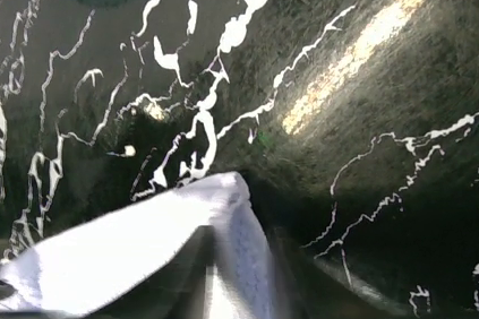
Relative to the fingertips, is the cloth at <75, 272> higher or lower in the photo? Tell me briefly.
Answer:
The cloth at <75, 272> is lower in the photo.
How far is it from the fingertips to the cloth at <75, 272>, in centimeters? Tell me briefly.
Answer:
About 13.9 cm from the cloth at <75, 272>.
